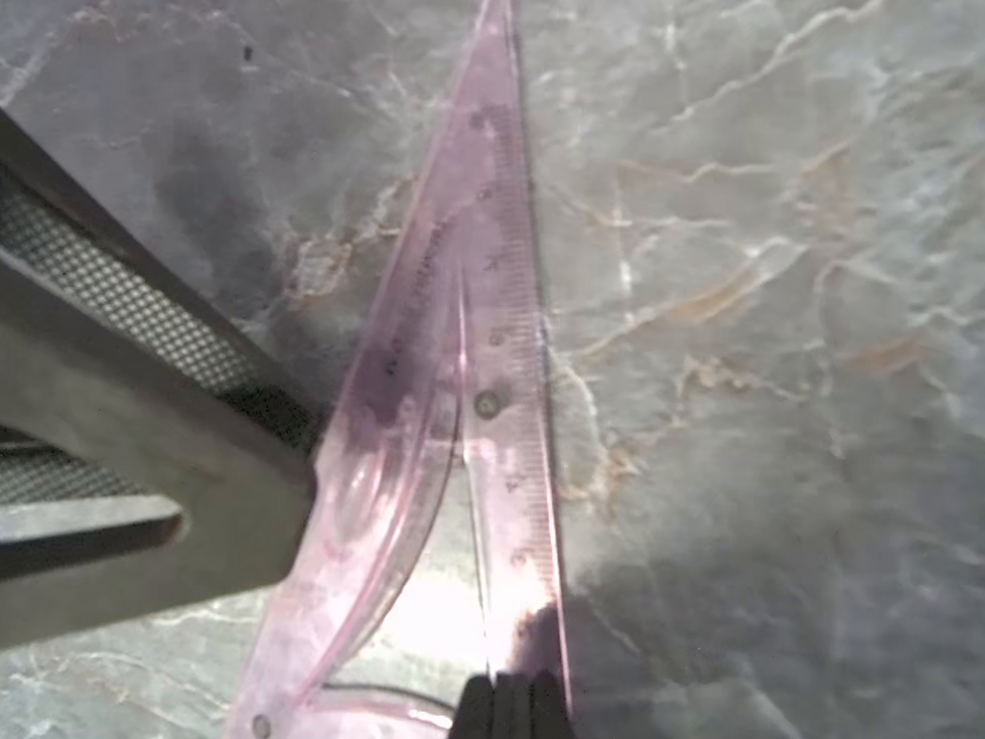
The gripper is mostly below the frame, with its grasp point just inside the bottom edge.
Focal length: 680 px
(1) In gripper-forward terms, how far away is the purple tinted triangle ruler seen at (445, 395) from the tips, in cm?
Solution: 3.0 cm
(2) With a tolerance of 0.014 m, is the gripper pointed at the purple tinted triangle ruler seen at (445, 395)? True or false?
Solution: False
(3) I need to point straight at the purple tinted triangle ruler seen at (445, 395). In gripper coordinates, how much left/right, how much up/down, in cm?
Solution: Left by 0.9 cm and up by 3.2 cm
